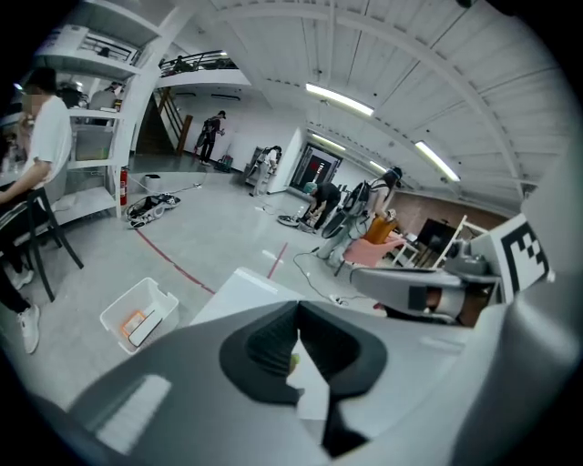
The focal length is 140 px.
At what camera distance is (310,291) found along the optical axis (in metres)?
1.290

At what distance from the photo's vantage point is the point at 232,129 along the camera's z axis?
11.899 ft

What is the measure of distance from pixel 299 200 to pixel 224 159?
3138 mm

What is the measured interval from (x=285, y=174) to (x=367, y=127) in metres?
3.147

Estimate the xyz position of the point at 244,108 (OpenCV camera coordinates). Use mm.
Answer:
(-1637, -3891, 3343)

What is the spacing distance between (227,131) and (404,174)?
20.884 feet

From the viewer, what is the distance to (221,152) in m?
3.924

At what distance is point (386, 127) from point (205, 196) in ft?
12.794

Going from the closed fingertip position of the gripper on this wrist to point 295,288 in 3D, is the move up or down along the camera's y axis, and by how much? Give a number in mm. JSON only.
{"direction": "down", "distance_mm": 495}

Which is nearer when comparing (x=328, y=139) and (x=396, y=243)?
(x=396, y=243)

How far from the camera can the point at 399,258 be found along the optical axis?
12.332 feet

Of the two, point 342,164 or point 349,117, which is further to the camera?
point 342,164

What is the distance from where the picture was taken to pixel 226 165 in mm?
3878

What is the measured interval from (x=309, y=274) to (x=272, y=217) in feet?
4.713

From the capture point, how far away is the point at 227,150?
12.597 ft

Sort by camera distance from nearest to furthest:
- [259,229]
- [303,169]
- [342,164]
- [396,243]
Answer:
[396,243] < [259,229] < [342,164] < [303,169]

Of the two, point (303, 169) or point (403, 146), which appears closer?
point (403, 146)

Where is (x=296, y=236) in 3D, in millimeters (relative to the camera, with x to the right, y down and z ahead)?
(6, 88, 2346)

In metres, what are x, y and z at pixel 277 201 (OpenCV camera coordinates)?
(-0.545, -0.858, 3.909)

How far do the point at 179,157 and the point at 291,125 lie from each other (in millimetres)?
3338

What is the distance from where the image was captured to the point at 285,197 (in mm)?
5056

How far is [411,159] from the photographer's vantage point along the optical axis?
2.902 metres

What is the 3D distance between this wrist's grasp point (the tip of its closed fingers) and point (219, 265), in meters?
1.204

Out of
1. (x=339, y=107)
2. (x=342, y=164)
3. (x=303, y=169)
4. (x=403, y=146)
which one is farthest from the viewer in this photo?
(x=303, y=169)

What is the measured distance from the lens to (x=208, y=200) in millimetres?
2048

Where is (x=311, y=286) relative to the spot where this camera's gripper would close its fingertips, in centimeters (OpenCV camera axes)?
(15.7, 52.5, 126.2)

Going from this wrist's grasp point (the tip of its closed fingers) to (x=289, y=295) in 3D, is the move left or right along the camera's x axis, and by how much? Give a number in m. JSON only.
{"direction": "left", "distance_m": 0.040}
